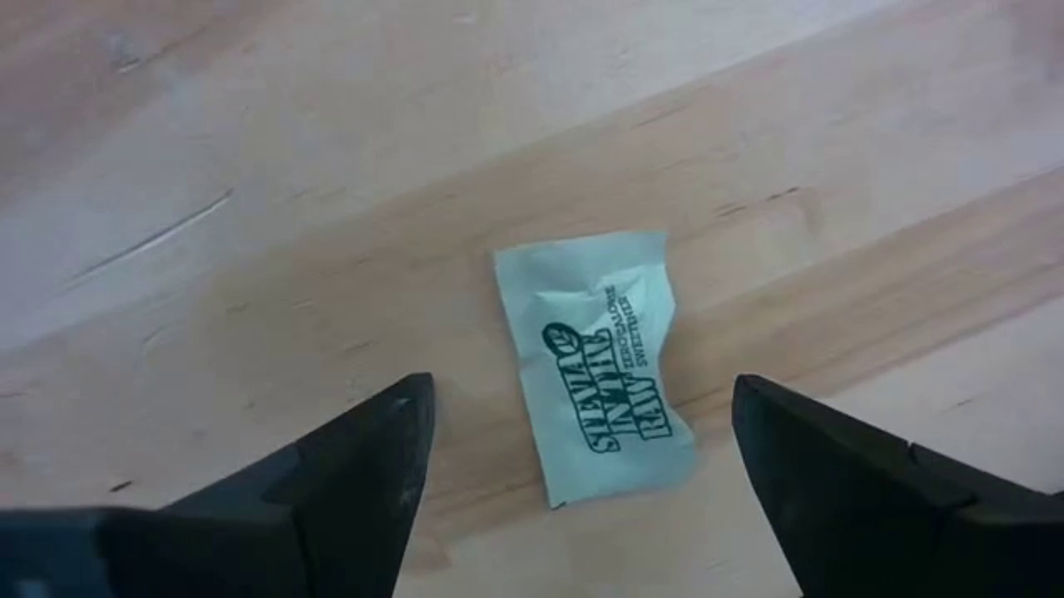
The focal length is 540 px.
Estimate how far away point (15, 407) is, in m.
0.098
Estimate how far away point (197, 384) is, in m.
0.101
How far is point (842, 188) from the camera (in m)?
0.107
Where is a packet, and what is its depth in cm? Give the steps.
Location: (586, 291)
Endpoints: (521, 379), (656, 359)
Apparent span = √((656 − 521)² + (379 − 359)²) = 136 px
True span ≈ 2.7 cm
Depth = focal length × true span ÷ apparent span = 540 × 2.7 ÷ 136 = 10.7 cm
